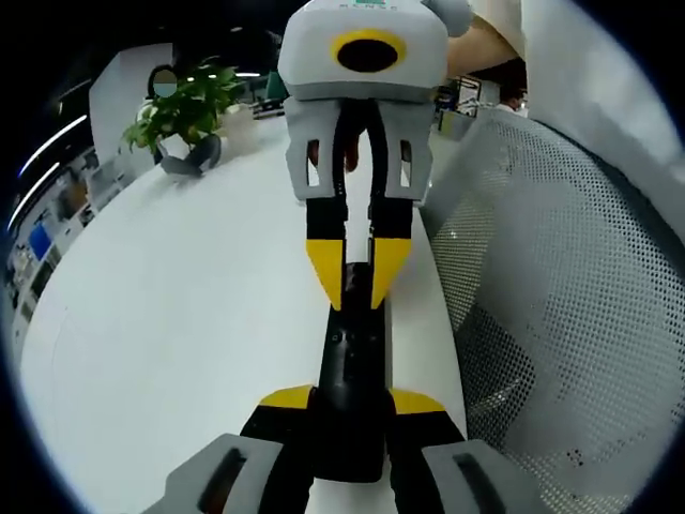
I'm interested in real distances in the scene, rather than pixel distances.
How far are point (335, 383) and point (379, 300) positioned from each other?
2.32 inches

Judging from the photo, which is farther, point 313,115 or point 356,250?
point 356,250

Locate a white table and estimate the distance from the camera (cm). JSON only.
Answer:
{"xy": [181, 311], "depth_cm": 16.1}

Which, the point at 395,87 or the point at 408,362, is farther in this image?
the point at 408,362

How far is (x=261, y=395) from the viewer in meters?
0.12

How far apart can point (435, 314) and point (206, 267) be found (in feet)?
0.73

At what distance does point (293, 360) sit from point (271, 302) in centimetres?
5.4

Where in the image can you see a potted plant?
[176, 102]

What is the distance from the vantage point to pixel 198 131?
15.07 inches

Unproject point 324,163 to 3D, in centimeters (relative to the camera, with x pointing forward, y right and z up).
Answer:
(11.7, -1.7, 6.3)

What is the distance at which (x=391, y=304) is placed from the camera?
173 mm

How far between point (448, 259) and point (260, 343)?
0.20 metres

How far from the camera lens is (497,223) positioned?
0.608 ft

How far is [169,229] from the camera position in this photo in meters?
0.26

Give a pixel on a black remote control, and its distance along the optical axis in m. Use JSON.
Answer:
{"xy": [351, 379], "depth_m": 0.114}

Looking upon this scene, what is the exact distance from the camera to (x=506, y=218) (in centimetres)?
17.5

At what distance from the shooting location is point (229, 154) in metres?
0.47

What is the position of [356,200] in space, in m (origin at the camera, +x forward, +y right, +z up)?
(0.283, 0.004, 0.096)

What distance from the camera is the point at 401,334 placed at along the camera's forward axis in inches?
6.09

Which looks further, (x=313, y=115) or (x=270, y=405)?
(x=313, y=115)
